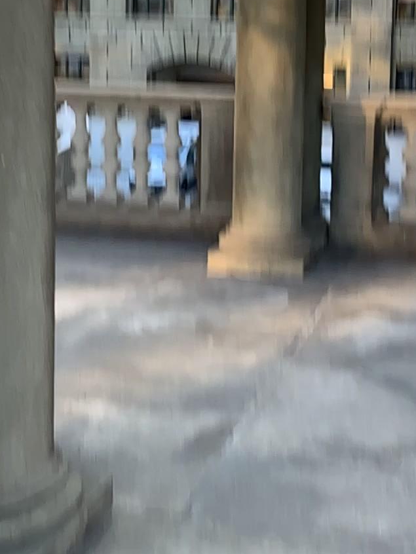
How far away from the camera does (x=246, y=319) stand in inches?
196

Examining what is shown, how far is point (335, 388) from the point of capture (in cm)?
399

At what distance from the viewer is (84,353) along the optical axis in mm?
4265

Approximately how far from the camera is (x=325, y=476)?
330 centimetres

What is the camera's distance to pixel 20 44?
2572 mm

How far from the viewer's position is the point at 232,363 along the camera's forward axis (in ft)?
14.0

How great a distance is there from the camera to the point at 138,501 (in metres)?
3.14

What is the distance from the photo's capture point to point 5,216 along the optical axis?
2.67m

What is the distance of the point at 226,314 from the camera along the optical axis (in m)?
5.03
